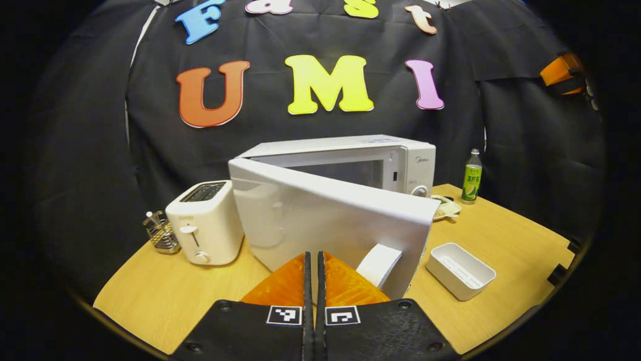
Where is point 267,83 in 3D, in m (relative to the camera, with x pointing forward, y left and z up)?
(0.681, 0.212, 0.435)

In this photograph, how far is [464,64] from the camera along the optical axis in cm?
70.3

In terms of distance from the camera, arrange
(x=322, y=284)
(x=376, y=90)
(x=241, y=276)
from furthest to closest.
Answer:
(x=376, y=90)
(x=241, y=276)
(x=322, y=284)

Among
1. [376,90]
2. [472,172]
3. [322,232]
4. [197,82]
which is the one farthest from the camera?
[376,90]

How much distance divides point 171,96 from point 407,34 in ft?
3.87

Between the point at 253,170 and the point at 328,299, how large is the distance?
20.5cm

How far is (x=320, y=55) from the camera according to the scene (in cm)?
69.1

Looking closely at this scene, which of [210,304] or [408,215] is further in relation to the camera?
[210,304]

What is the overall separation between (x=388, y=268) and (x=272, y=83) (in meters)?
0.80

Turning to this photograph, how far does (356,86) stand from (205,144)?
685 mm

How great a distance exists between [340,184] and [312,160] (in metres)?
0.20

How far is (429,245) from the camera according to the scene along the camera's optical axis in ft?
1.30

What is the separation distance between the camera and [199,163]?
0.68 metres

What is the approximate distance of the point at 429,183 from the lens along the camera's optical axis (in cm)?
38.4

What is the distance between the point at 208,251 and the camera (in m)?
0.35

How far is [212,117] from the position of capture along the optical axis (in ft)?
2.15

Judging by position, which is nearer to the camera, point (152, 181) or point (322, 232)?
point (322, 232)

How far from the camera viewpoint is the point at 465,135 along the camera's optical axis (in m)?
0.86

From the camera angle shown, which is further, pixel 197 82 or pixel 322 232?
pixel 197 82

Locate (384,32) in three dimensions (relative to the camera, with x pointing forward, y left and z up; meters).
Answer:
(0.691, -0.331, 0.845)

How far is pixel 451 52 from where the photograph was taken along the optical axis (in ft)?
2.25

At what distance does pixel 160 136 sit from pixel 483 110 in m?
1.68

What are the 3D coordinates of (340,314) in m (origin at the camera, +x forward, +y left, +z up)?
(0.065, -0.009, -0.065)
